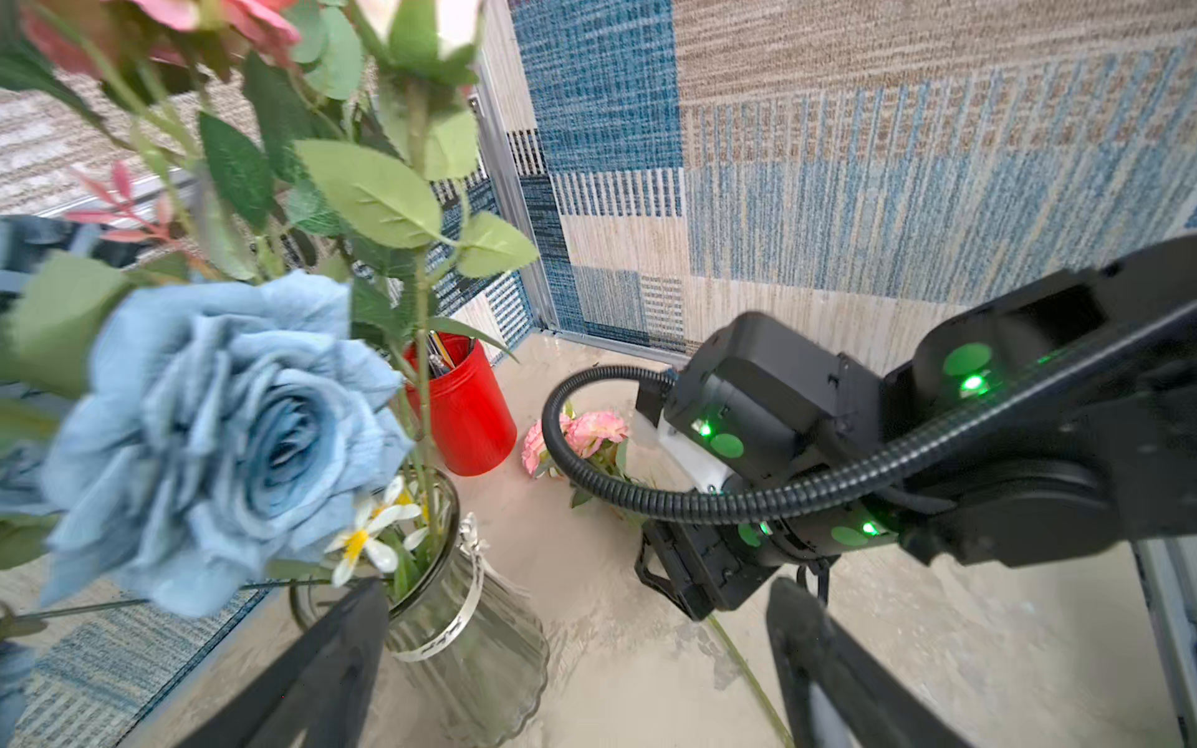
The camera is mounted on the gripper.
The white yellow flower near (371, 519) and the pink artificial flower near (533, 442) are 31cm apart.
